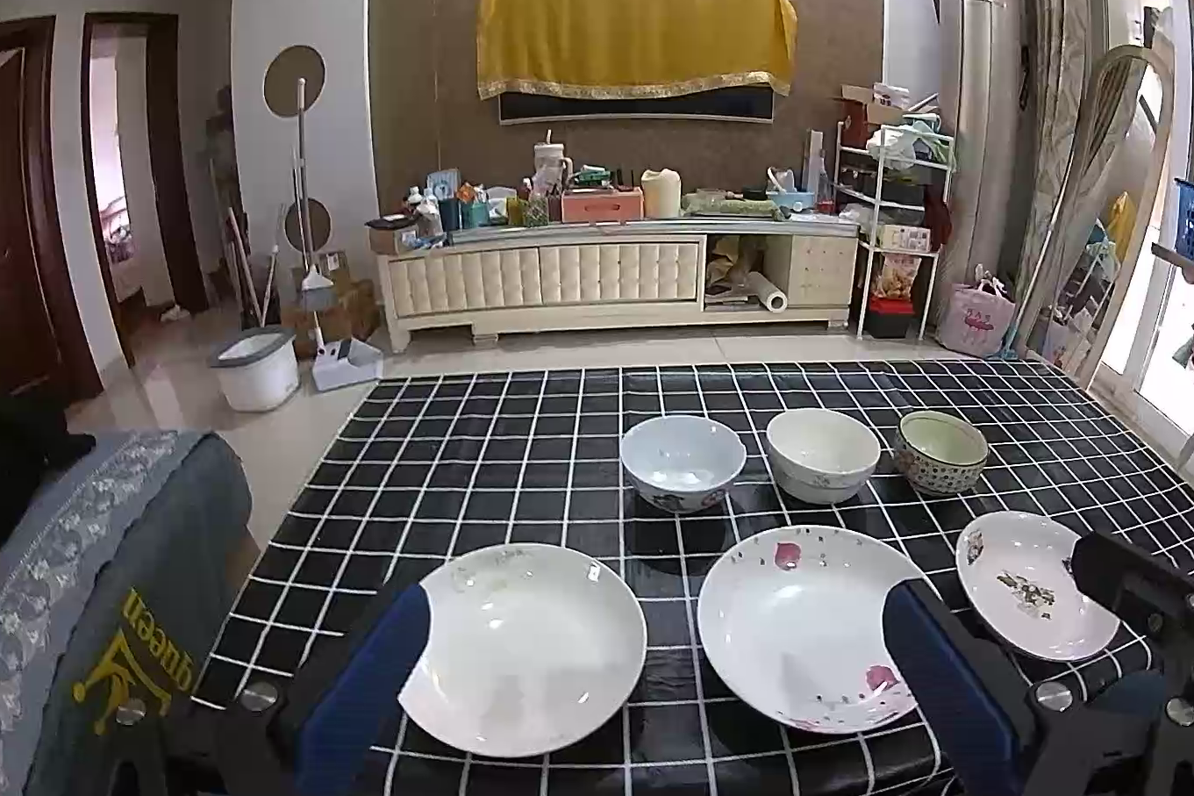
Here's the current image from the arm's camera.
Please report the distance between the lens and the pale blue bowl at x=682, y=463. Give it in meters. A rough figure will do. 0.51 meters.
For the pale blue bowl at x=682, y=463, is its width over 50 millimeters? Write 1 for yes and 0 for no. 1
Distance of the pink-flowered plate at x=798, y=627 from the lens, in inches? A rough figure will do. 14 inches.
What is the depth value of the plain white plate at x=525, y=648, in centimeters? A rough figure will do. 34 centimeters.
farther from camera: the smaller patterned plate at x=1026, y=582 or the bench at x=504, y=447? The bench.
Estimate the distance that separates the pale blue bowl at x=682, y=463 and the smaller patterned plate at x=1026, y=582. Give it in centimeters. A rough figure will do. 35 centimeters.
